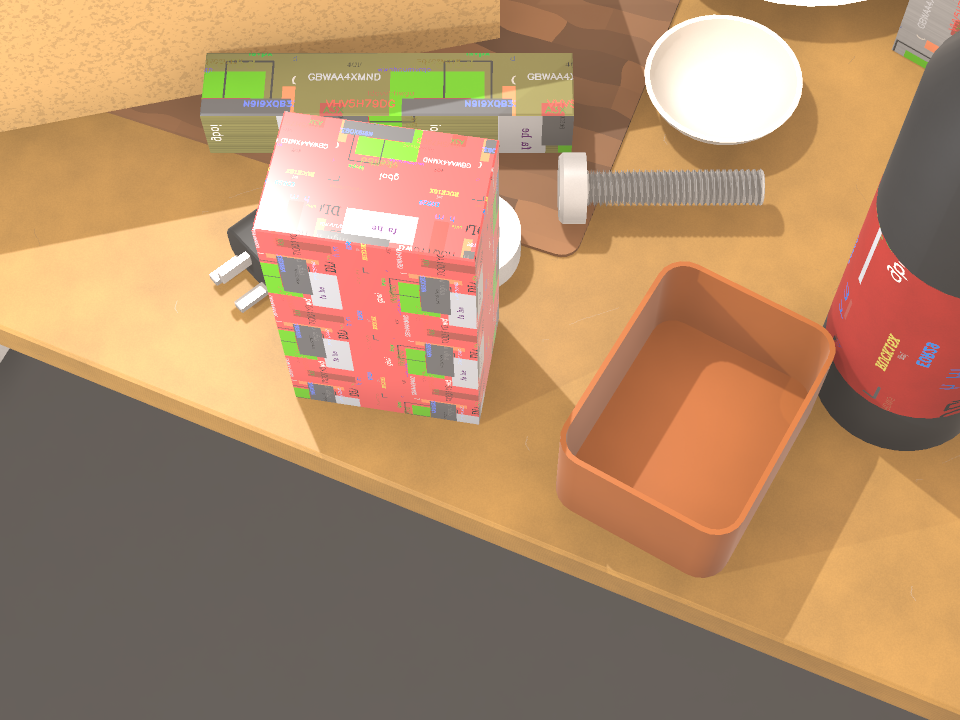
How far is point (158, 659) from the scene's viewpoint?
5.530 ft

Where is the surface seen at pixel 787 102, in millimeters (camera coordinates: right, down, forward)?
(170, -142, 866)

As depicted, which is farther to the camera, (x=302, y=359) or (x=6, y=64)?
(x=6, y=64)

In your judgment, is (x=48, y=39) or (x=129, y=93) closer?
(x=48, y=39)

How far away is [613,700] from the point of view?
1661mm

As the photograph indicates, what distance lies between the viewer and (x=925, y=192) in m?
0.62

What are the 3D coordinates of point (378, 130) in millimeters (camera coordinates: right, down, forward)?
(-44, -100, 682)

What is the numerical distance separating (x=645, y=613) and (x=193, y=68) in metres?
1.00

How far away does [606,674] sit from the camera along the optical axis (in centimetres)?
167.3

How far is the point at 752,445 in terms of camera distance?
0.79m

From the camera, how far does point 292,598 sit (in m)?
1.72

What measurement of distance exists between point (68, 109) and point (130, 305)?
0.13 metres

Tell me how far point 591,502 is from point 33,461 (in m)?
1.18

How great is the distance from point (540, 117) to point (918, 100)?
0.27m

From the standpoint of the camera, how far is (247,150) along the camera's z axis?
2.854 feet

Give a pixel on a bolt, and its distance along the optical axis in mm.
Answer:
(650, 187), 832 mm

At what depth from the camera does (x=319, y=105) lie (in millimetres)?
842

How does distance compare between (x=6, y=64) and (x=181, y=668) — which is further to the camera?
(x=181, y=668)
